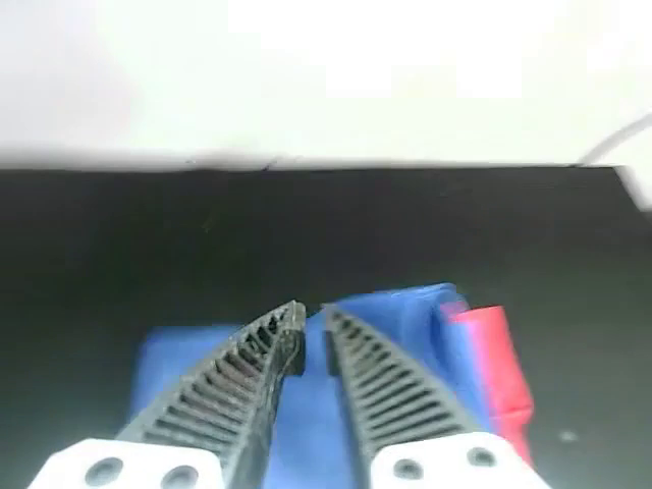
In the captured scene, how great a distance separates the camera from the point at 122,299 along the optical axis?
1.012 feet

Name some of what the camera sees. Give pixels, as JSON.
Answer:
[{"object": "red shirt", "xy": [490, 356]}]

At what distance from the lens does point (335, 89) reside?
36.3 cm

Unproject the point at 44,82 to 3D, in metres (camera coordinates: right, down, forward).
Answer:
(-0.197, -0.111, 0.330)

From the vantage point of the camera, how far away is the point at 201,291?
320 mm

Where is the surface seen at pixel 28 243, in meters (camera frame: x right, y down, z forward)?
(-0.200, 0.004, 0.318)

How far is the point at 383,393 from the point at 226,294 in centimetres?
24.3

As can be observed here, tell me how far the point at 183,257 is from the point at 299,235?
0.284 ft

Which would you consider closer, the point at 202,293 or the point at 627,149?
the point at 202,293

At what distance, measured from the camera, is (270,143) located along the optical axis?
40.0cm

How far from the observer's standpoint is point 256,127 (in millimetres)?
386

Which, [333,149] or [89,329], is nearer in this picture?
[89,329]

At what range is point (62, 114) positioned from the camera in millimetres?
352

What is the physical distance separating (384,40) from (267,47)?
83mm

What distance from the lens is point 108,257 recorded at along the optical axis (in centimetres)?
32.2

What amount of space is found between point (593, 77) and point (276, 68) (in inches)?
10.31

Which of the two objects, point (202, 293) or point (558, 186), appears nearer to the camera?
point (202, 293)

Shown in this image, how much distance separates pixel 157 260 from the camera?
1.073ft
